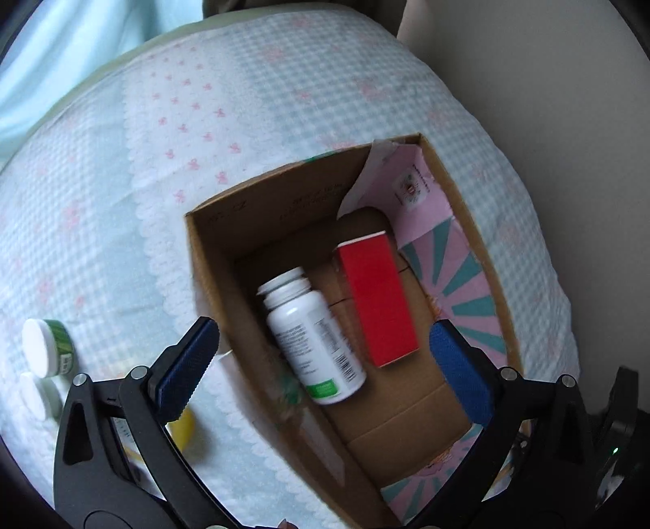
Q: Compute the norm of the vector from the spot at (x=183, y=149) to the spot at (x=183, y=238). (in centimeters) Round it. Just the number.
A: 10
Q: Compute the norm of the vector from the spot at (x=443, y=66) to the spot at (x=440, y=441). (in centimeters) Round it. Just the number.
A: 74
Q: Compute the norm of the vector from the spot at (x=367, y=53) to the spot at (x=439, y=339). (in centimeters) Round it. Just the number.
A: 42
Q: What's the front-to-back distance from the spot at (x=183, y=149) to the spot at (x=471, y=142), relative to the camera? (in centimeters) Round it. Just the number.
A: 8
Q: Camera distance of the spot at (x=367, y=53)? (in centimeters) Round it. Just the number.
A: 31
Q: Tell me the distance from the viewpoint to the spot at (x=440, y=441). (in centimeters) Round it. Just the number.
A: 20
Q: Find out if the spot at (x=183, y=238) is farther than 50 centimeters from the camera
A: No
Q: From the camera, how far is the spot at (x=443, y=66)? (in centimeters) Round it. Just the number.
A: 45
